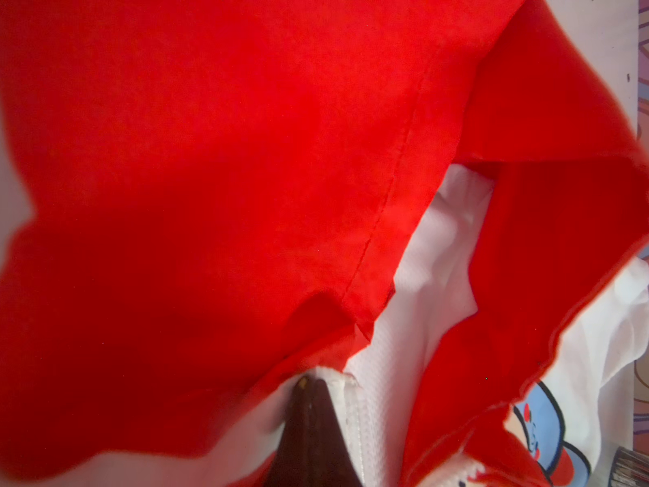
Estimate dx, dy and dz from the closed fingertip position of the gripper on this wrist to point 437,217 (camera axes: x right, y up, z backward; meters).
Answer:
(0.058, 0.060, -0.033)

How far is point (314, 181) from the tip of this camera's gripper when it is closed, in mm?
68

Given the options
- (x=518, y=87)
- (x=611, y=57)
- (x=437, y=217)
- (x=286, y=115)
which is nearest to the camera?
(x=286, y=115)

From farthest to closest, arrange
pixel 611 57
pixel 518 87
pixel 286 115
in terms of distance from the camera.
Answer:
pixel 611 57 > pixel 518 87 > pixel 286 115

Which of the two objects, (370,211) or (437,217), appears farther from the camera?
(437,217)

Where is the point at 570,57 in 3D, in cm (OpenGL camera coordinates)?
(7.1, 5.1, -8.4)

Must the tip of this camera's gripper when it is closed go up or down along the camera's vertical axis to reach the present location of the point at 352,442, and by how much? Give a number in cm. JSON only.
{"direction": "down", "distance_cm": 2.4}

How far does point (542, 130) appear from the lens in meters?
0.086

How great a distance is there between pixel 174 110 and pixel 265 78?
22 millimetres

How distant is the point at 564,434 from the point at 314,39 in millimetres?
282

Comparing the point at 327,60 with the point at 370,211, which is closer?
the point at 327,60

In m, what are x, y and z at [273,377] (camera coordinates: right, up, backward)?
(-0.017, -0.040, -0.087)

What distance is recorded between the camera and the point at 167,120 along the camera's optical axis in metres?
0.057

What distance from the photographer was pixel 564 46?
3.37 inches

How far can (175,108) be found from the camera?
5.7 cm

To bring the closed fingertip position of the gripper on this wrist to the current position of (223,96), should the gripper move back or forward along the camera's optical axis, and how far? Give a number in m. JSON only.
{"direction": "back", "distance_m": 0.035}

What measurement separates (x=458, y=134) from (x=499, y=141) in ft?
0.042

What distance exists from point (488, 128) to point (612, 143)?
0.104ft

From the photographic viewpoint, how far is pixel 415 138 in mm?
91

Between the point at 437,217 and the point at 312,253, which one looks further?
the point at 437,217

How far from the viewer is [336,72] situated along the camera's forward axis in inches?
2.87

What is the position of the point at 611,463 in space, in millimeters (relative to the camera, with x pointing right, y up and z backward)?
(365, -263, -378)

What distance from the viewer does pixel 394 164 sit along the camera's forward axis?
0.293ft

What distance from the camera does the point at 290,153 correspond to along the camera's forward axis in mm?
74

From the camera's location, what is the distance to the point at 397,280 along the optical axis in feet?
0.396

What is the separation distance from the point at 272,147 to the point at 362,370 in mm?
90

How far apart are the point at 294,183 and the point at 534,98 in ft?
0.256
